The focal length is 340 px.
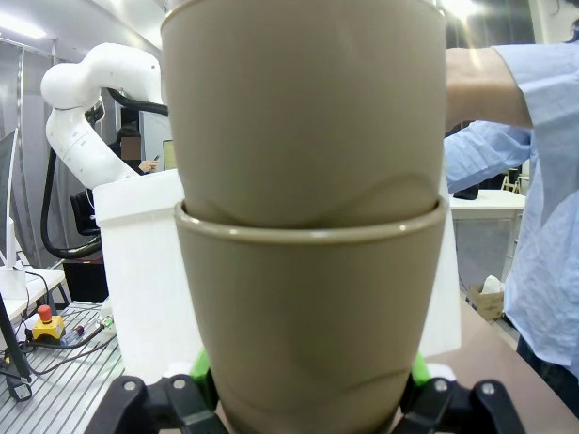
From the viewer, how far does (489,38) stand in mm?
4738

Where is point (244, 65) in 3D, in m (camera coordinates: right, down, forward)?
(-0.008, -0.029, 0.059)

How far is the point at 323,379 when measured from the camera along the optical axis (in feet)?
0.248

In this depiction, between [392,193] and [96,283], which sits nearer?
[392,193]

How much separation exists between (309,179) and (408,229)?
24 millimetres

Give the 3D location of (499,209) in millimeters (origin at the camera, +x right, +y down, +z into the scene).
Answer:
(1196, -55, 1660)

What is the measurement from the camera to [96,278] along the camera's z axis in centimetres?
200.5

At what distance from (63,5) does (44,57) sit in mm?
1106

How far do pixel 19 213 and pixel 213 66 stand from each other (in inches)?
156.09

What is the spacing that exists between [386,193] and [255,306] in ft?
0.121

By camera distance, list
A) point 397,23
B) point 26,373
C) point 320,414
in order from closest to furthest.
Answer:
point 397,23 → point 320,414 → point 26,373

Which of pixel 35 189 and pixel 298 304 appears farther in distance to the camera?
pixel 35 189

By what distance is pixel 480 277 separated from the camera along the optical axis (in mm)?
2732

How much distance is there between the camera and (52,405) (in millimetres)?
489

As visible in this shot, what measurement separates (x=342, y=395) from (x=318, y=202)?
0.171 feet

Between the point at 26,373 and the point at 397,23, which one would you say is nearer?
the point at 397,23

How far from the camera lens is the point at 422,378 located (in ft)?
0.324

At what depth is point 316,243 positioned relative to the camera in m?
0.064

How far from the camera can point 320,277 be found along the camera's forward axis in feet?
0.218

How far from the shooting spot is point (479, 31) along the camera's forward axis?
470.8cm

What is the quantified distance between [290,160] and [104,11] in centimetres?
355.9

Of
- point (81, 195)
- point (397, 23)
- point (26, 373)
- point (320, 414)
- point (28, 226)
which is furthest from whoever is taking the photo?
point (28, 226)

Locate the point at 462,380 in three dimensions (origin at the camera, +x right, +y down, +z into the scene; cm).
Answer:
(26.0, 24.2, 41.3)
